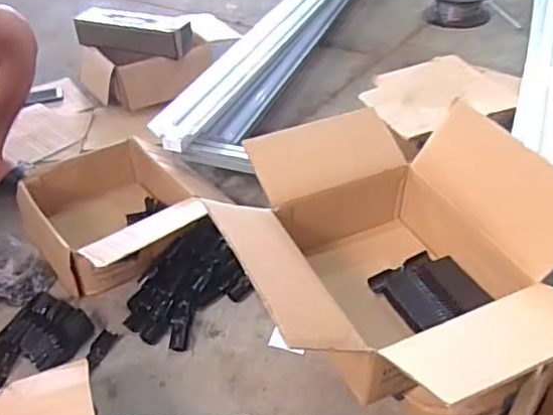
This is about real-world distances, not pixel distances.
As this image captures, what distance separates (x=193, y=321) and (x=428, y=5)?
5.420 feet

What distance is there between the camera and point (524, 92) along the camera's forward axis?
1384 mm

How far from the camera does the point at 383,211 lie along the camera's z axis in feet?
3.559

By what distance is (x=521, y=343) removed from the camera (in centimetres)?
71.6

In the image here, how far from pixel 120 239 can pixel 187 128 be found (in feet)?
1.150

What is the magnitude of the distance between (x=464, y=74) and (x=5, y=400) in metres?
1.300

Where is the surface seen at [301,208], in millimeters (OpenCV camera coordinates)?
(40, 2, 988)

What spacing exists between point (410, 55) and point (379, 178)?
45.20 inches

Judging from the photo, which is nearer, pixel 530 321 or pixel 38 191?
pixel 530 321

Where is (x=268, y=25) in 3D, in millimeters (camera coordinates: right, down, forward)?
(-27, -519, 1702)

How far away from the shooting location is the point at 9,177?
4.686 feet

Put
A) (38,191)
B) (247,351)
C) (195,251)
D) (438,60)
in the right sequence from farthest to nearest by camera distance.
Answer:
(438,60) → (38,191) → (195,251) → (247,351)

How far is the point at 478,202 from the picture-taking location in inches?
36.86

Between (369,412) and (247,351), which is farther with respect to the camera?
(247,351)

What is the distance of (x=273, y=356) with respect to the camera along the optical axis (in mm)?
1057

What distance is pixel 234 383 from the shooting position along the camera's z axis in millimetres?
1009

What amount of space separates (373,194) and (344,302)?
8.15 inches

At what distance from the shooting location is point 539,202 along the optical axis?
86.5 centimetres

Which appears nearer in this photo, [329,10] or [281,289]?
[281,289]

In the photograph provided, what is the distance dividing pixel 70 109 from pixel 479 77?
3.843ft

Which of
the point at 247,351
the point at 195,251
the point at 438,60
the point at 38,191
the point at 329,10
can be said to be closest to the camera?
the point at 247,351

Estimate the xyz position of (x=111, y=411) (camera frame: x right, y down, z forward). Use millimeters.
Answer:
(-283, 348, 971)

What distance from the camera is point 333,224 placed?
1.048 meters
